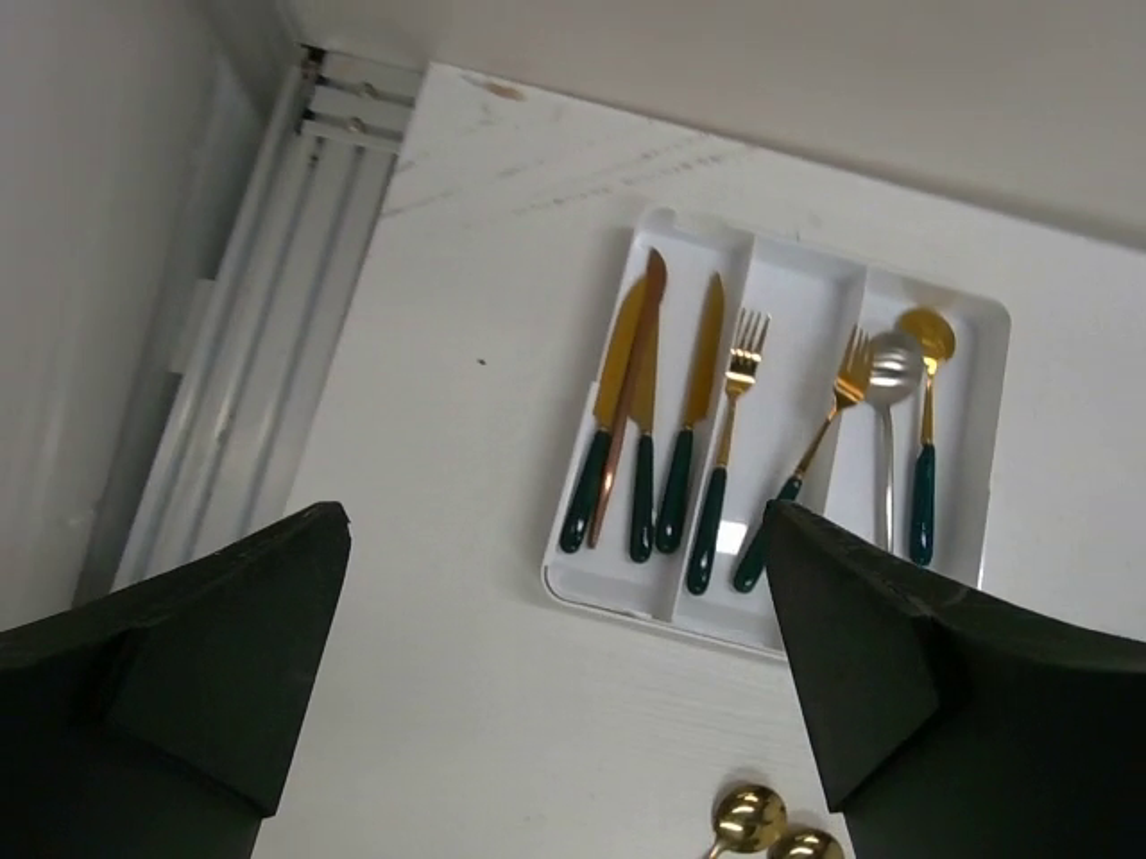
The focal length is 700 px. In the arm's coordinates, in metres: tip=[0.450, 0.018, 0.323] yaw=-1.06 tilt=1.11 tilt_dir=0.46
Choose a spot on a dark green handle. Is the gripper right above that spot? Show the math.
Dark green handle: pixel (702, 555)
Going straight down, the gripper lands at: (528, 569)
Error right in the image ≈ 0.112 m
Error up in the image ≈ 0.007 m
Image right, in the arm's axes = (cos(yaw), sin(yaw)) = (cos(-1.06), sin(-1.06)) = (0.489, -0.872)
Image up, in the arm's axes = (-sin(yaw), cos(yaw)) = (0.872, 0.489)
Move = error right · image right + error up · image up = 0.112 · (0.489, -0.872) + 0.007 · (0.872, 0.489) = (0.061, -0.094) m
New position = tip + move = (0.450, 0.018) + (0.061, -0.094) = (0.511, -0.076) m
Length of the move = √(0.061² + (-0.094)²) = 0.112 m
Lined up (within 0.02 m)? 0.112 ≥ 0.02, so no
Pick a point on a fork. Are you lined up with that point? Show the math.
Fork: pixel (749, 330)
Going straight down, the gripper lands at: (528, 569)
Error right in the image ≈ 0.151 m
Error up in the image ≈ 0.162 m
Image right, in the arm's axes = (cos(yaw), sin(yaw)) = (cos(-1.06), sin(-1.06)) = (0.489, -0.872)
Image up, in the arm's axes = (-sin(yaw), cos(yaw)) = (0.872, 0.489)
Move = error right · image right + error up · image up = 0.151 · (0.489, -0.872) + 0.162 · (0.872, 0.489) = (0.215, -0.052) m
New position = tip + move = (0.450, 0.018) + (0.215, -0.052) = (0.665, -0.034) m
Length of the move = √(0.215² + (-0.052)²) = 0.221 m
Lined up (within 0.02 m)? 0.221 ≥ 0.02, so no
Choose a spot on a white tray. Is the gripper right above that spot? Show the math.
White tray: pixel (813, 290)
Going straight down, the gripper lands at: (528, 569)
Error right in the image ≈ 0.201 m
Error up in the image ≈ 0.193 m
Image right, in the arm's axes = (cos(yaw), sin(yaw)) = (cos(-1.06), sin(-1.06)) = (0.489, -0.872)
Image up, in the arm's axes = (-sin(yaw), cos(yaw)) = (0.872, 0.489)
Move = error right · image right + error up · image up = 0.201 · (0.489, -0.872) + 0.193 · (0.872, 0.489) = (0.267, -0.081) m
New position = tip + move = (0.450, 0.018) + (0.267, -0.081) = (0.717, -0.063) m
Length of the move = √(0.267² + (-0.081)²) = 0.279 m
Lined up (within 0.02 m)? 0.279 ≥ 0.02, so no
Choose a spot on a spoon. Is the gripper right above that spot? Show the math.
Spoon: pixel (897, 357)
Going straight down, the gripper lands at: (528, 569)
Error right in the image ≈ 0.246 m
Error up in the image ≈ 0.137 m
Image right, in the arm's axes = (cos(yaw), sin(yaw)) = (cos(-1.06), sin(-1.06)) = (0.489, -0.872)
Image up, in the arm's axes = (-sin(yaw), cos(yaw)) = (0.872, 0.489)
Move = error right · image right + error up · image up = 0.246 · (0.489, -0.872) + 0.137 · (0.872, 0.489) = (0.240, -0.148) m
New position = tip + move = (0.450, 0.018) + (0.240, -0.148) = (0.690, -0.130) m
Length of the move = √(0.240² + (-0.148)²) = 0.282 m
Lined up (within 0.02 m)? 0.282 ≥ 0.02, so no
